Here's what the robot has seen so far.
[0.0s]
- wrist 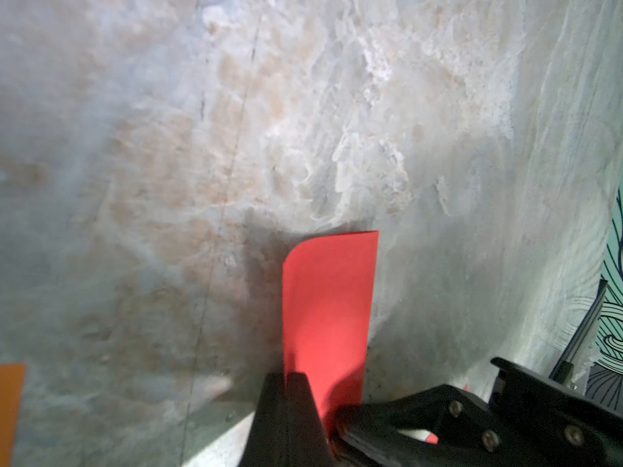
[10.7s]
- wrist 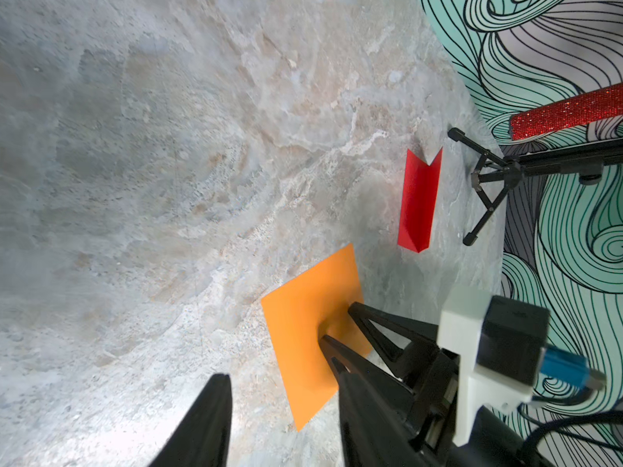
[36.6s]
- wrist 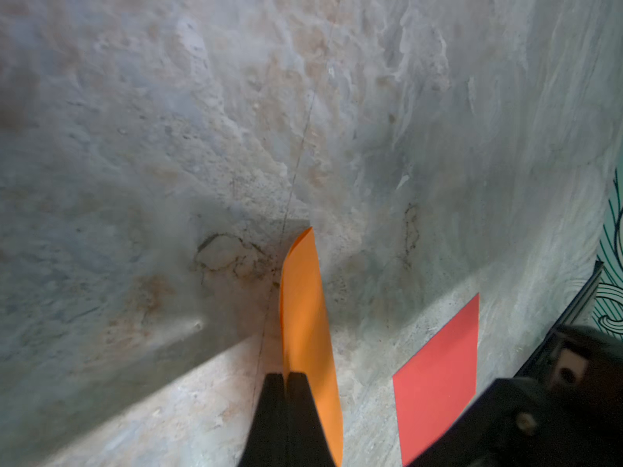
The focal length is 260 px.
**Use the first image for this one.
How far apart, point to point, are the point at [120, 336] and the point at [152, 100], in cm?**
5.7

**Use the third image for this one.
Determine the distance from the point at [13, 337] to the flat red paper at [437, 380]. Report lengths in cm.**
26.7

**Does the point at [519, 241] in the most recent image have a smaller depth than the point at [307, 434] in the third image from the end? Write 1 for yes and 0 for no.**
0

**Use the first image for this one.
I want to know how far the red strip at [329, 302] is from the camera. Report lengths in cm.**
10.5

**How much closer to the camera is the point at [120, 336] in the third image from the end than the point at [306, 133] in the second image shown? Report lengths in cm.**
16.8

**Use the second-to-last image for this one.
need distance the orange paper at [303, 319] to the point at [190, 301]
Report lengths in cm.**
10.2

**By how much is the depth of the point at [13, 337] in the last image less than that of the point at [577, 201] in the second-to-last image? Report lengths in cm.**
63.1

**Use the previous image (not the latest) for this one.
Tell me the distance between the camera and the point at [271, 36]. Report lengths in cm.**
20.7

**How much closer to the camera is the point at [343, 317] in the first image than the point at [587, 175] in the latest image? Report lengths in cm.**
27.4

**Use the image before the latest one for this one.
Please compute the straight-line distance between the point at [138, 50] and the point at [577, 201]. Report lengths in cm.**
91.7

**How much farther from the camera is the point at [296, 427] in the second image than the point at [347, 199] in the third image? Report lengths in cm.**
8.9

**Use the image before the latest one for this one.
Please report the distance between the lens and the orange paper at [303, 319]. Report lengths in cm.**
22.8

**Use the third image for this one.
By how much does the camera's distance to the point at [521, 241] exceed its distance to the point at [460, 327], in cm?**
5.0

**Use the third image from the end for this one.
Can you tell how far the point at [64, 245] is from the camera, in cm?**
5.5

